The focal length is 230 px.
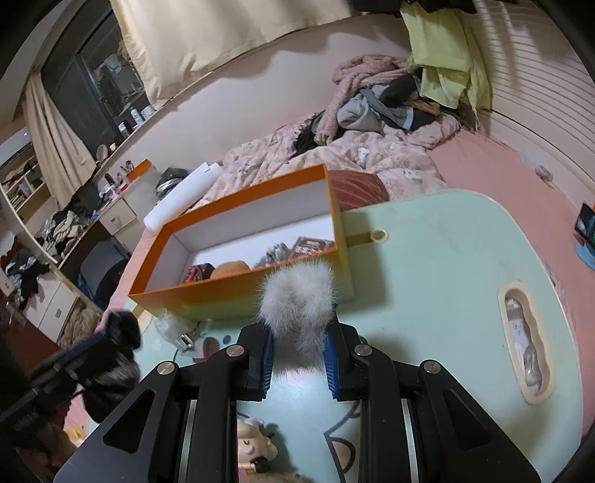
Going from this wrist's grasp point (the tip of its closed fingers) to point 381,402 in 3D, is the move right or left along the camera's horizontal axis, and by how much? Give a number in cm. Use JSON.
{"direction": "right", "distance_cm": 2.3}

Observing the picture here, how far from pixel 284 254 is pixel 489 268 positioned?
0.203 metres

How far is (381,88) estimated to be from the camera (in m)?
0.687

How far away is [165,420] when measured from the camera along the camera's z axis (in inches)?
1.68

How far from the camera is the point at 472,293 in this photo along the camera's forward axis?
0.467ft

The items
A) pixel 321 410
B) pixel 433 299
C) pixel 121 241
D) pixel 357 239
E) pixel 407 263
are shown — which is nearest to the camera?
pixel 321 410

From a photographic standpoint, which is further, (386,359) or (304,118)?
(304,118)

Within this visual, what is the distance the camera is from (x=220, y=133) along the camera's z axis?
1.200m

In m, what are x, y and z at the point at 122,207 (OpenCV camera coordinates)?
(-1.076, -0.257, 1.097)

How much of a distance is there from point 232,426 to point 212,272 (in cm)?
20.6

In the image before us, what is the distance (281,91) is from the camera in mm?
1024

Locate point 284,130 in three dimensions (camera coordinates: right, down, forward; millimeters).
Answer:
(-65, -630, 1102)

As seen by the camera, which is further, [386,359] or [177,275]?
[177,275]

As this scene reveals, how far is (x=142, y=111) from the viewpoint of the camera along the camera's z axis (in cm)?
104.9

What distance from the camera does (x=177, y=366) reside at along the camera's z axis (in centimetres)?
6.5

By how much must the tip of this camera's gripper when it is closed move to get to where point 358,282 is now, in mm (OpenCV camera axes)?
(54, -7, 67)

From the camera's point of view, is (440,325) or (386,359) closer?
(386,359)

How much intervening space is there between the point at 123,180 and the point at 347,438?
5.525 ft

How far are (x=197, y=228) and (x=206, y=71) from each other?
1.172 meters

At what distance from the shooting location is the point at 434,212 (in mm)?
213

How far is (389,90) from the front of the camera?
23.46 inches

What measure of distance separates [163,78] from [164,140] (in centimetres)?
43.5

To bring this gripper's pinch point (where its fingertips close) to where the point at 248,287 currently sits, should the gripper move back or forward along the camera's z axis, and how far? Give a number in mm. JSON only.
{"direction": "forward", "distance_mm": 44}

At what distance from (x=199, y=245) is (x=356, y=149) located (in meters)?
0.445

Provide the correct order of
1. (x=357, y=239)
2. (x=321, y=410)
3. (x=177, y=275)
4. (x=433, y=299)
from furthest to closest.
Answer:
(x=177, y=275) > (x=357, y=239) > (x=433, y=299) > (x=321, y=410)

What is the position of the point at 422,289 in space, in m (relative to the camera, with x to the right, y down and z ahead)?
(0.103, 0.034, 0.165)

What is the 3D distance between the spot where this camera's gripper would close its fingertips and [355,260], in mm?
104
